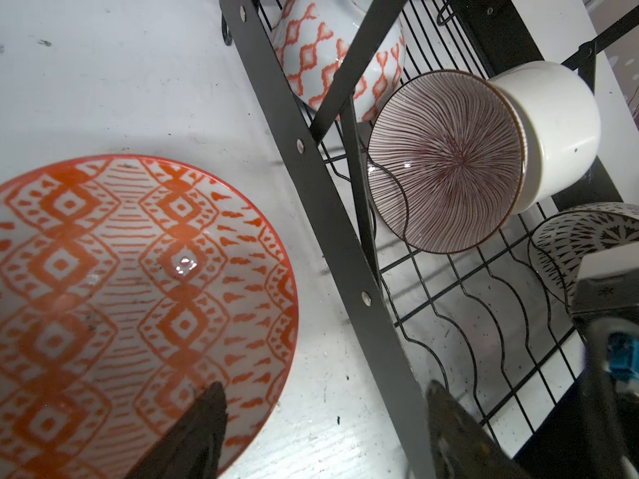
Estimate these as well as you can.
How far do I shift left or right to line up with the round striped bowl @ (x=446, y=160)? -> 10.1 cm right
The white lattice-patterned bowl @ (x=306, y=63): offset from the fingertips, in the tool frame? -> 1.0 cm left; 10.4 cm up; 16.6 cm forward
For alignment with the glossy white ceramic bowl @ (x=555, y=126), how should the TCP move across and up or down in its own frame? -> 15.7 cm right; 6.8 cm up
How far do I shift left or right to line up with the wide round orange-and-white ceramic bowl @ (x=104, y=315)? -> 10.1 cm left
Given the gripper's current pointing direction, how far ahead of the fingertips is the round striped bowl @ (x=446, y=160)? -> 15.9 cm
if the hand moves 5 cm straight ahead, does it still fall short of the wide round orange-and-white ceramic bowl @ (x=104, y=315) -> no
